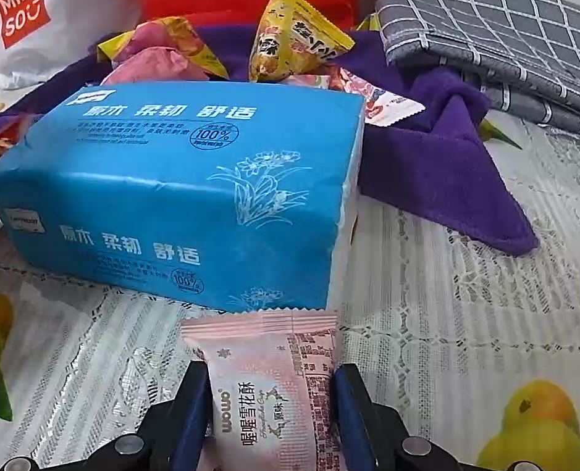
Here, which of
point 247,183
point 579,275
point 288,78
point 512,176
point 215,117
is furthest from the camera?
point 288,78

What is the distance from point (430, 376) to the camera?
0.123 m

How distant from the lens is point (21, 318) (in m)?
0.139

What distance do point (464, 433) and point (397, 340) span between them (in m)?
0.044

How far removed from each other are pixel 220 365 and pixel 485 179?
0.147 m

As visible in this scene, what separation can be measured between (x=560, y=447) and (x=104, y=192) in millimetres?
187

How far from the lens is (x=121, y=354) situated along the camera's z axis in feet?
0.424

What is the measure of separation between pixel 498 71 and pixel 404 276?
212mm

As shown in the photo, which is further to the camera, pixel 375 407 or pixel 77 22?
pixel 77 22

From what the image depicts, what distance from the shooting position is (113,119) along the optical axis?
0.138 m

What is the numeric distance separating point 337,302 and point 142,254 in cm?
7.5

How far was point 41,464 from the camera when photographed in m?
0.093

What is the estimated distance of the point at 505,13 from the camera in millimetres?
335

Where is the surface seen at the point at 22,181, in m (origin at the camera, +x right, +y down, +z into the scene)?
(-0.106, -0.025, 0.124)

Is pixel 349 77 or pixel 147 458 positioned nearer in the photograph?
pixel 147 458

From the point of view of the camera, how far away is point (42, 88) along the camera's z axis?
26.1cm

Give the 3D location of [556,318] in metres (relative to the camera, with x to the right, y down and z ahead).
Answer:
(0.122, 0.034, 0.138)

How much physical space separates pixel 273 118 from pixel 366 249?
7.3cm

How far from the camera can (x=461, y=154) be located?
167mm

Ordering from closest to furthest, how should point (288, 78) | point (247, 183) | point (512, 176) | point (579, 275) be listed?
point (247, 183)
point (579, 275)
point (512, 176)
point (288, 78)

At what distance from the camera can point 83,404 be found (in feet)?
0.370

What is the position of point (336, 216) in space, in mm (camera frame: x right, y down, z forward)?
(13, -5, 104)

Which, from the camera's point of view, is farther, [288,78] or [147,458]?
[288,78]
